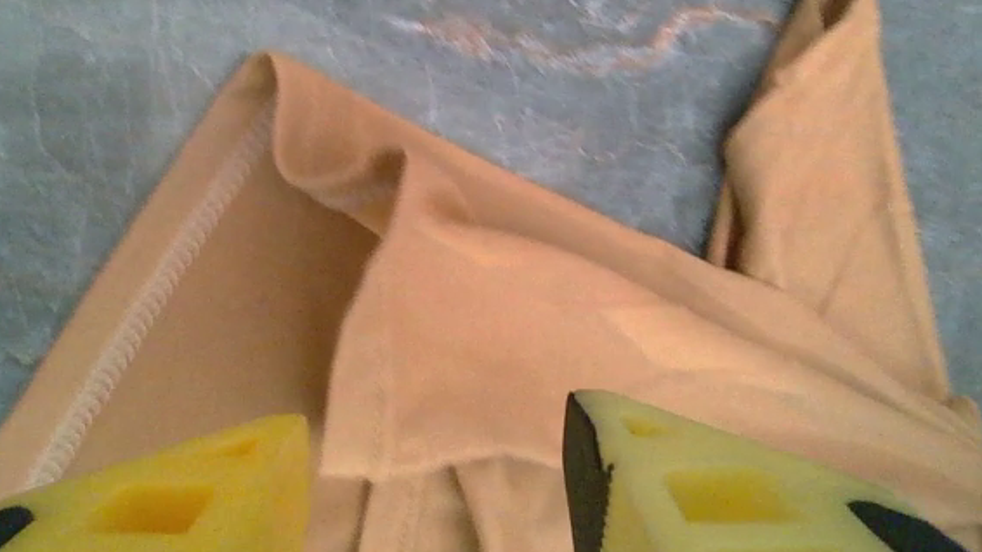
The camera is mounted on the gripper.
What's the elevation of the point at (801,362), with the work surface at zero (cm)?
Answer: The point at (801,362) is 2.1 centimeters above the work surface.
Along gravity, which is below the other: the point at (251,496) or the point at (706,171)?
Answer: Of the point at (251,496) and the point at (706,171), the point at (706,171) is lower.
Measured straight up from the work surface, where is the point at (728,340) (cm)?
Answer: Measured up from the work surface, the point at (728,340) is at 2.3 centimeters.
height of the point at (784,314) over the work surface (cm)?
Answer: Relative to the work surface, the height of the point at (784,314) is 1.9 centimeters.
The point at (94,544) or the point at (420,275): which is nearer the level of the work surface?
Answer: The one that's lower is the point at (420,275).
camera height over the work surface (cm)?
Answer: The lens's height over the work surface is 16.6 centimeters.
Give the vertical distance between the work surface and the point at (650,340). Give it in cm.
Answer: Measured up from the work surface, the point at (650,340) is at 2.3 centimeters.
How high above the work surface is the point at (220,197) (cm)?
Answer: The point at (220,197) is 0.0 centimeters above the work surface.
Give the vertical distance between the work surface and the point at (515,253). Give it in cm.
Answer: Relative to the work surface, the height of the point at (515,253) is 2.1 centimeters.
